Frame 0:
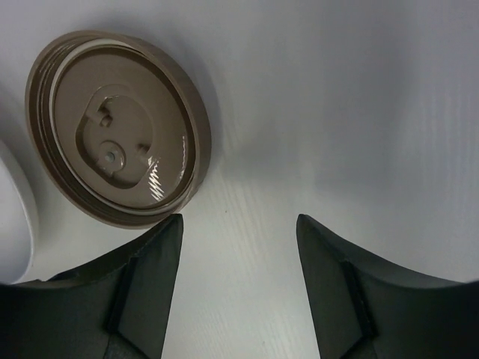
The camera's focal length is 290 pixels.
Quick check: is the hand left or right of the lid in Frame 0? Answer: right
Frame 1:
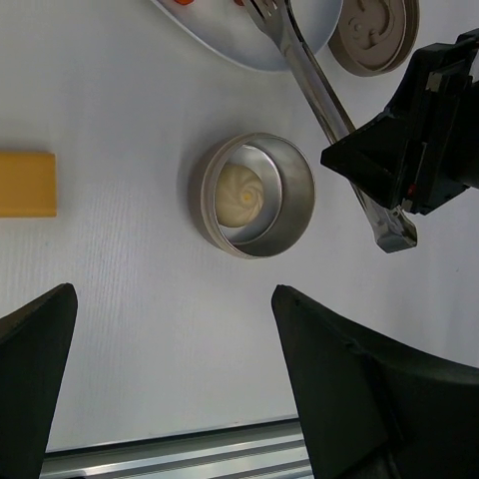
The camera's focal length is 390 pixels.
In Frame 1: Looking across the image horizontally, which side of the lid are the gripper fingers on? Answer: left
